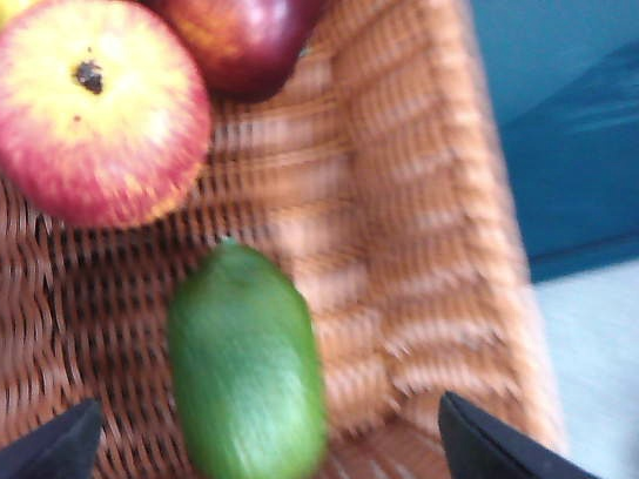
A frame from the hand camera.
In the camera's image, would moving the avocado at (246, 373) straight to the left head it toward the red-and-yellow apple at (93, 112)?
yes
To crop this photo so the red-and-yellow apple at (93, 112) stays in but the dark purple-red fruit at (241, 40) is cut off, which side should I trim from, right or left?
right
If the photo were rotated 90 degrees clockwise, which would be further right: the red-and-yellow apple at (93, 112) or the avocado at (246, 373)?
the red-and-yellow apple
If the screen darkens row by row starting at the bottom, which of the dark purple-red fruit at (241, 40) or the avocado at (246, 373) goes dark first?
the avocado
